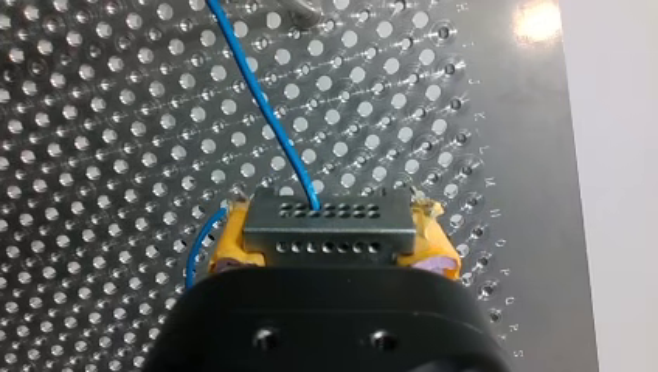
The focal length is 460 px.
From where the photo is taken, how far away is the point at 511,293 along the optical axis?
0.983 feet

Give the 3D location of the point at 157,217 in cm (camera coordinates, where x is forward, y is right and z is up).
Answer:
(30.9, -11.3, -1.7)

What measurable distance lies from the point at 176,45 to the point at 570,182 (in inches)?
9.74

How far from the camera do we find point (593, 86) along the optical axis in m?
0.271

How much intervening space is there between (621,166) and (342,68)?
17.8 centimetres

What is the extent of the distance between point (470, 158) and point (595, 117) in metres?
0.076

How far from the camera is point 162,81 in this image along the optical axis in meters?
0.284

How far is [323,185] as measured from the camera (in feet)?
0.956

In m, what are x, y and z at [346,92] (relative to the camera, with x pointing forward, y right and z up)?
(0.275, 0.011, 0.059)

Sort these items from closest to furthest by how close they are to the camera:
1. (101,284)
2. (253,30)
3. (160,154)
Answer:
(253,30)
(160,154)
(101,284)

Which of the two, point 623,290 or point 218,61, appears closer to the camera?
point 218,61

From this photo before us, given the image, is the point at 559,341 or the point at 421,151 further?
the point at 559,341

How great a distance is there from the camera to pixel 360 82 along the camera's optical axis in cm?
27.3

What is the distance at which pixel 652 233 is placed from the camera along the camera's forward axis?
0.956 feet

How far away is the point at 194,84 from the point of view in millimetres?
283

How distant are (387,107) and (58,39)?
0.667 ft

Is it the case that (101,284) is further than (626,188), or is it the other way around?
(101,284)

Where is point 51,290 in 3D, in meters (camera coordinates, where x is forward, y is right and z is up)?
(0.333, -0.197, -0.071)

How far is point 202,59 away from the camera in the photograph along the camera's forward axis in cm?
27.8

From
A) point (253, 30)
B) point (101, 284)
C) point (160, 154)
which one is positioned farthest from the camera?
point (101, 284)

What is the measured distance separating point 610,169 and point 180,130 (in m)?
0.264

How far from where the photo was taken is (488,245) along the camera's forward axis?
29.2 centimetres

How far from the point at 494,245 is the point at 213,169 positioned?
18.4cm
